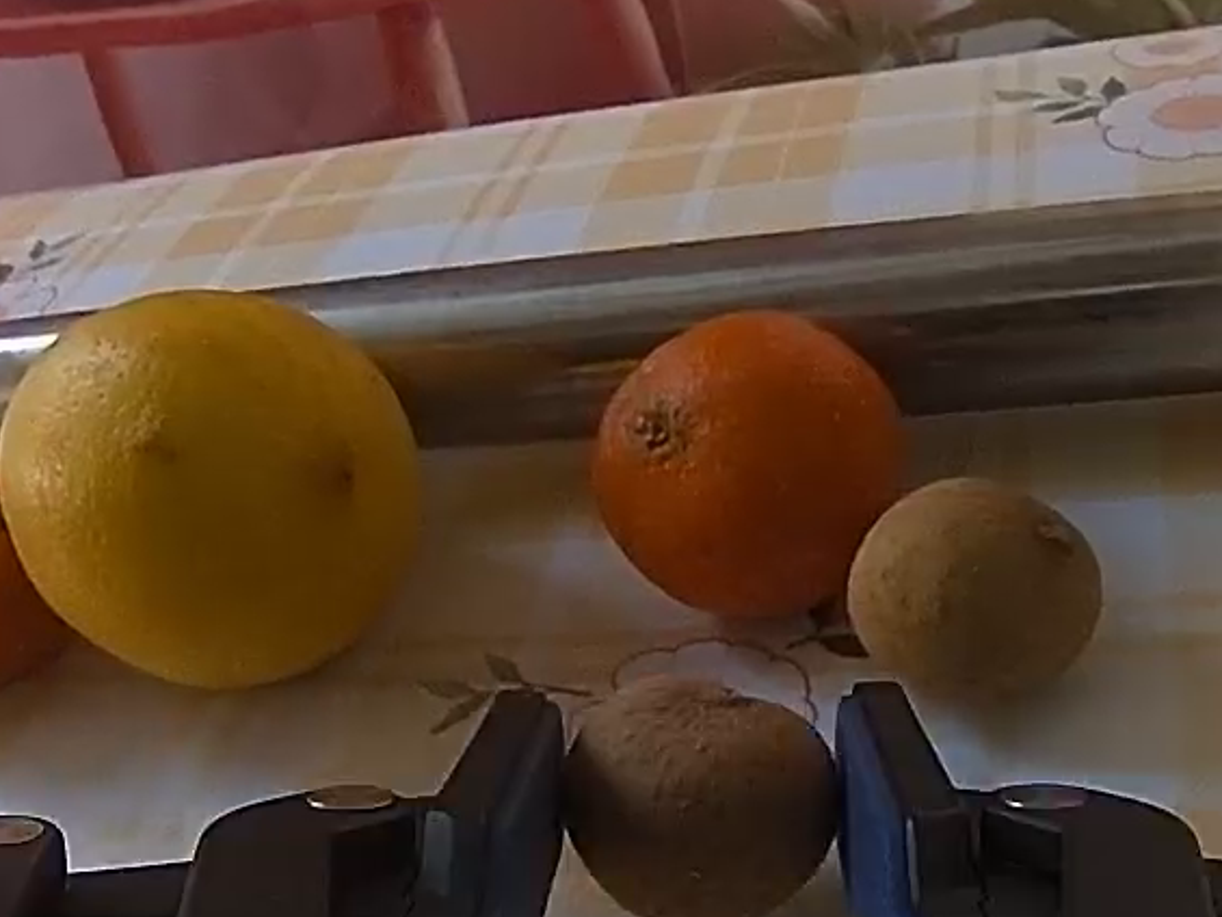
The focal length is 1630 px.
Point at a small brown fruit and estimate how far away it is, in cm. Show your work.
Position in the image: (970, 595)
Edge pixels: (865, 537), (1083, 646)
Span in the image = sqrt((1083 - 865)^2 + (646 - 537)^2) = 244 px
Actual span ≈ 2.8 cm
Depth = focal length * actual span / span in the image = 1630 * 2.8 / 244 = 18.7 cm
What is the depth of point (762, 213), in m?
0.303
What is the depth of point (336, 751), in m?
0.206
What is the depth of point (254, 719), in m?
0.213
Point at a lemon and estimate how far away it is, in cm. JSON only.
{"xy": [213, 479], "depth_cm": 19.4}
